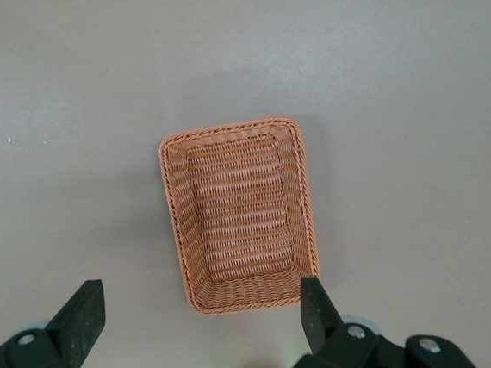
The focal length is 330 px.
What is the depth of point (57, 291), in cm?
69.6
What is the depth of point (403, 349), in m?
0.10
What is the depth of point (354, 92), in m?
0.60
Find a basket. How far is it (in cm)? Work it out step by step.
Pixel: (235, 177)
Endpoints: (227, 125), (258, 308)
Span in pixels = √((258 − 227)² + (308 − 125)²) = 186 px
Physical span ≈ 33.2 cm
Depth = focal length × physical span ÷ span in pixels = 330 × 33.2 ÷ 186 = 58.9 cm
